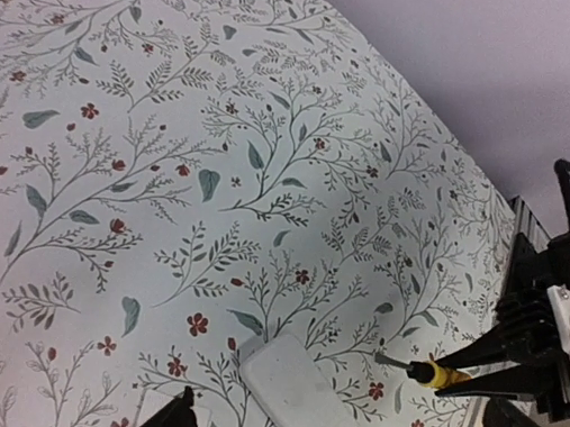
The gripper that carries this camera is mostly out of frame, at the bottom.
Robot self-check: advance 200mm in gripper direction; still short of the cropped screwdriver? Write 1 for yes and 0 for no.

0

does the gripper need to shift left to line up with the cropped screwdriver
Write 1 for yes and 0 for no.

0

